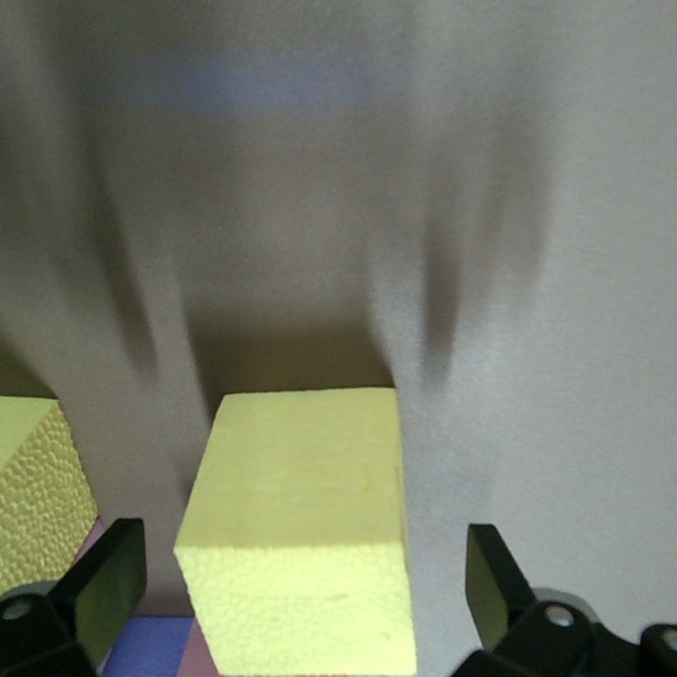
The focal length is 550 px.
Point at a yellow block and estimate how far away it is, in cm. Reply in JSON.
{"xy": [291, 546], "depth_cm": 12.8}
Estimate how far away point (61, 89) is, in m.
0.135
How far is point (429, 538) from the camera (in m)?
0.215
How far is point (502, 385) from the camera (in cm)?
17.5
